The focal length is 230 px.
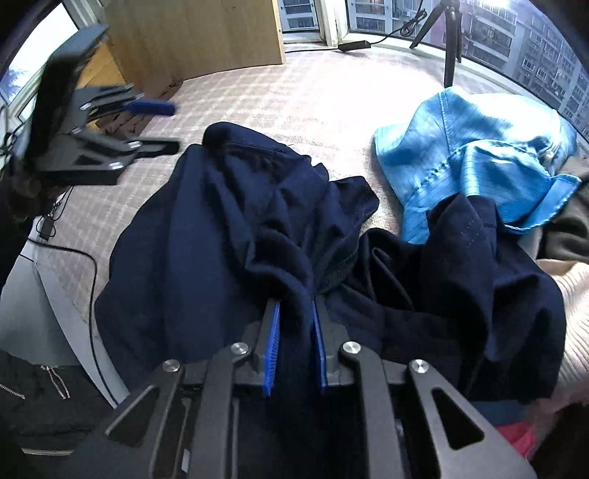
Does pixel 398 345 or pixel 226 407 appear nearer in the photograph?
pixel 226 407

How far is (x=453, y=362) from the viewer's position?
0.254ft

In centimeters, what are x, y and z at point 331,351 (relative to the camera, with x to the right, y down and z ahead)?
(1.2, 3.7, 7.2)

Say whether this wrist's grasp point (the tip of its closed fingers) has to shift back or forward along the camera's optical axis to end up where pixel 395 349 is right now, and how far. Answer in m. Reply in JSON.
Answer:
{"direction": "back", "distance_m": 0.033}

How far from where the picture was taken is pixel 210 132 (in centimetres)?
20.1

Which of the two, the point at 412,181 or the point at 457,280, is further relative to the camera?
the point at 412,181

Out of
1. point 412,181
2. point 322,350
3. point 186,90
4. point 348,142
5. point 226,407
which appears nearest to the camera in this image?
point 226,407

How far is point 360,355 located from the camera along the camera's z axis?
0.07 meters

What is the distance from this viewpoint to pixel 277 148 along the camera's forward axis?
0.18m

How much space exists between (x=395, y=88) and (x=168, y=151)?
30.3 centimetres

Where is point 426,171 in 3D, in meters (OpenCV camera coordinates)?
(0.103, -0.058, 0.152)

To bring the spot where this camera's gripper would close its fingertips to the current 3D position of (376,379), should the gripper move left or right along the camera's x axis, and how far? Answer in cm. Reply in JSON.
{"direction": "right", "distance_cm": 2.3}

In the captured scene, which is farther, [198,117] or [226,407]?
[198,117]

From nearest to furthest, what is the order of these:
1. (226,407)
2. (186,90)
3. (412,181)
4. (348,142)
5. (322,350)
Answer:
(226,407) → (322,350) → (412,181) → (348,142) → (186,90)

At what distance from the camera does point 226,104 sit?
0.29 m

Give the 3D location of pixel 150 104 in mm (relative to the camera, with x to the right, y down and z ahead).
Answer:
(-140, -135, 153)

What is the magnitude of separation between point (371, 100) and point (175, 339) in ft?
1.07

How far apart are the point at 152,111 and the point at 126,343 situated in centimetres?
21.0

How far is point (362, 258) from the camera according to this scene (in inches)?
5.54

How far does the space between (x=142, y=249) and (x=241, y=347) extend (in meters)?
0.15

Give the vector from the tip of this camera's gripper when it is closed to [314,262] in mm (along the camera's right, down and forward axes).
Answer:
(10, -26, 2)

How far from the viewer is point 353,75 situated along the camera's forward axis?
272 mm

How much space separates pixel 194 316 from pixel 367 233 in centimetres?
12.5

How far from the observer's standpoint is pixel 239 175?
0.558 feet

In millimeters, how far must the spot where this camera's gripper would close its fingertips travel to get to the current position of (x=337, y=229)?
54

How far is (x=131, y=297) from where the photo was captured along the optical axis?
0.479 feet

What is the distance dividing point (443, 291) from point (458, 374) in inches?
1.68
